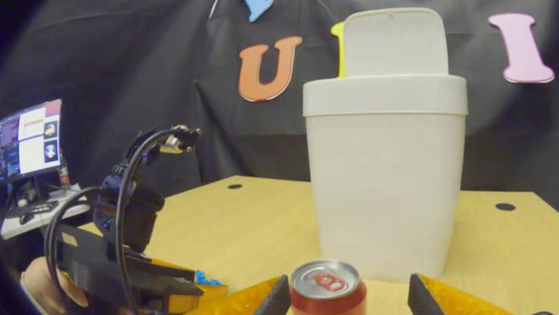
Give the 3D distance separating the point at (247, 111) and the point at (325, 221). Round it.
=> 32 inches
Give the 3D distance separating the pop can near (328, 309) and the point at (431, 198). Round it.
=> 7 inches
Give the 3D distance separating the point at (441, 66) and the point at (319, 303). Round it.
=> 17 inches
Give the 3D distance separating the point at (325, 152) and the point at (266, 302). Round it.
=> 8 inches
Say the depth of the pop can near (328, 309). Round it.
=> 6 inches
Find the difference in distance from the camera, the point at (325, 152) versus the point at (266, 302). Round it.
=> 7 inches
